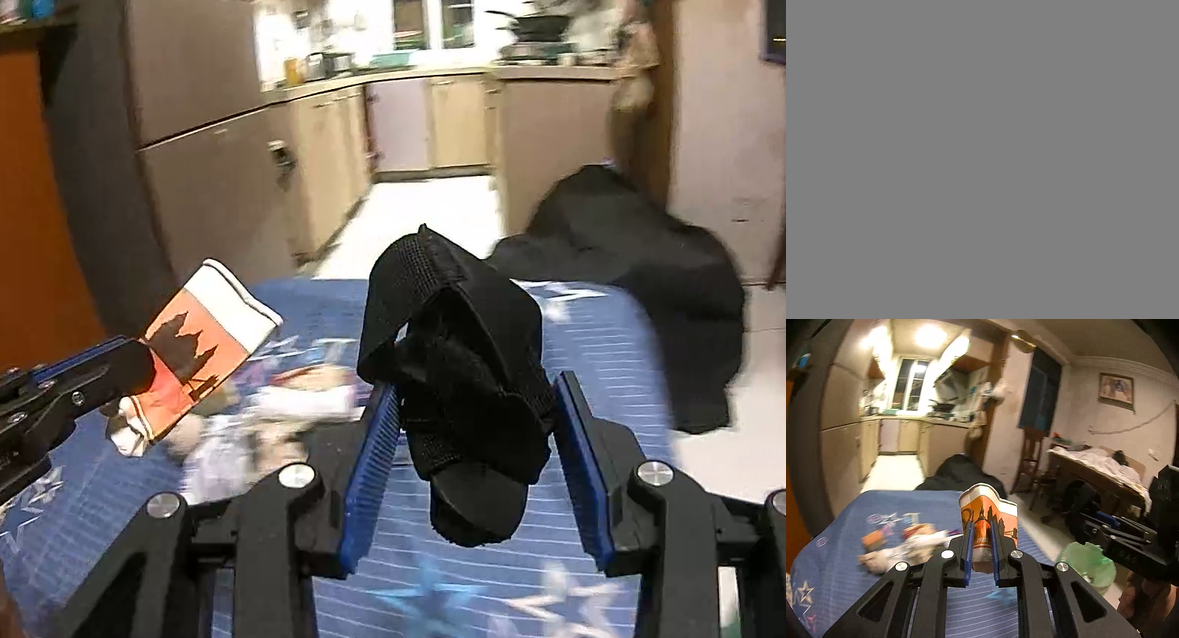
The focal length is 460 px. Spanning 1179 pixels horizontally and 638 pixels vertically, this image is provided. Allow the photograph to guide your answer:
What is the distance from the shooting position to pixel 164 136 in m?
0.852

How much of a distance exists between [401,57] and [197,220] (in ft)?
8.140

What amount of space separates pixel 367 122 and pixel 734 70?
2.389m

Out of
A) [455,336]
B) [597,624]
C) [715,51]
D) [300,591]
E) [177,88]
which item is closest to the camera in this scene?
[300,591]

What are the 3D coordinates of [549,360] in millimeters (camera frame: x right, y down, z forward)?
(153, 43, 432)

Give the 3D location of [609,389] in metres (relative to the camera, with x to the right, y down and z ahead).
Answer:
(0.195, 0.068, 0.382)

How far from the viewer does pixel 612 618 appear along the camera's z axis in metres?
0.215

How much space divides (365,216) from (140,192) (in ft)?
5.842

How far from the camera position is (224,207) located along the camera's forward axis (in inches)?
44.05

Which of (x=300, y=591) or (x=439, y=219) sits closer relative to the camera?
(x=300, y=591)

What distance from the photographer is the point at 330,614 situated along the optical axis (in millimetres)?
255

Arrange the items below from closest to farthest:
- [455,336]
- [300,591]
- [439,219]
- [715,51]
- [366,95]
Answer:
[300,591] → [455,336] → [715,51] → [439,219] → [366,95]

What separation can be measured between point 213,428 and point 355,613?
17.8 cm

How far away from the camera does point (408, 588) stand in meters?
0.265

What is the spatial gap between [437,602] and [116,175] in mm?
997

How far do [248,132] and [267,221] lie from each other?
0.286 metres

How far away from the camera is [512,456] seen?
106mm

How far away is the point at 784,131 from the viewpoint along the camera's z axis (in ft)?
3.430

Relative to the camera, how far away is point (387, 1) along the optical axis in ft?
9.365

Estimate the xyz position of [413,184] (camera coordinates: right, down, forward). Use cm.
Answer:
(12.7, -89.9, 299.4)

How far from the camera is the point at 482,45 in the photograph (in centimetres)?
294.2

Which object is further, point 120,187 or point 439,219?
point 439,219

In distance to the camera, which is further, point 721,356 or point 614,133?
point 614,133
